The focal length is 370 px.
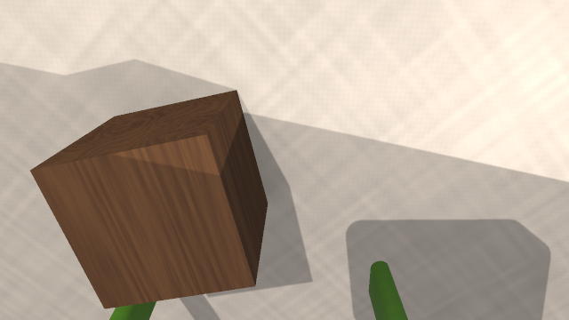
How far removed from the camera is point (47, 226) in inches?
4.92

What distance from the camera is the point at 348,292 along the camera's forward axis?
0.432 feet

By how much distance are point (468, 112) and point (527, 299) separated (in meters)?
0.075

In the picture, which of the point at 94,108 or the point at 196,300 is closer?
the point at 94,108

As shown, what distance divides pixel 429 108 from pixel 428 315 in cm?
7.7

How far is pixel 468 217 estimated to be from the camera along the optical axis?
0.387 ft

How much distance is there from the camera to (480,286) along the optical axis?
129 millimetres

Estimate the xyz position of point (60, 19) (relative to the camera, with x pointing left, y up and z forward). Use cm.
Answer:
(5.9, 3.7, 9.8)

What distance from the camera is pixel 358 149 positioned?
11.0 centimetres

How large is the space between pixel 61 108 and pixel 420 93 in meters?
0.102

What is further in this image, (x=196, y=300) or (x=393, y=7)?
(x=196, y=300)

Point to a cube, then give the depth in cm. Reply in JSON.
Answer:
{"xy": [162, 202], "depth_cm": 7.6}

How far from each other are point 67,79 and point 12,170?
3.7 centimetres

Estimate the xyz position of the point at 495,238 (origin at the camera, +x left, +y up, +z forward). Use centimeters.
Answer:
(-6.8, -2.5, 12.1)

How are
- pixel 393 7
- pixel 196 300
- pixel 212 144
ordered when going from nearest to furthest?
1. pixel 212 144
2. pixel 393 7
3. pixel 196 300

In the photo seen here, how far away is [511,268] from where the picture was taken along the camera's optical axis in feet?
0.411

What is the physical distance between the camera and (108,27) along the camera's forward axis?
99 mm

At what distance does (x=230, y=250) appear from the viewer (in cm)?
8.1
